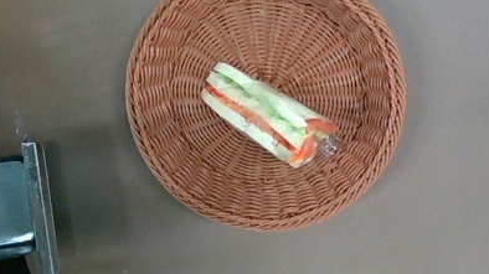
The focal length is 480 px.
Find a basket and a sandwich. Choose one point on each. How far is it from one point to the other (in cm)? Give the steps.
Basket: pixel (170, 163), depth ≈ 53.7 cm
Sandwich: pixel (263, 114), depth ≈ 46.2 cm
Difference across the image ≈ 12.0 cm
Depth difference = 53.7 - 46.2 = 7.5 cm
Total distance = sqrt(difference across the image^2 + depth difference^2) = sqrt(12.0^2 + 7.5^2) = 14.2 cm
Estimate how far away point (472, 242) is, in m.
0.61
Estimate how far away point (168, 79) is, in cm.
53.8
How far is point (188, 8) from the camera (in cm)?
49.1
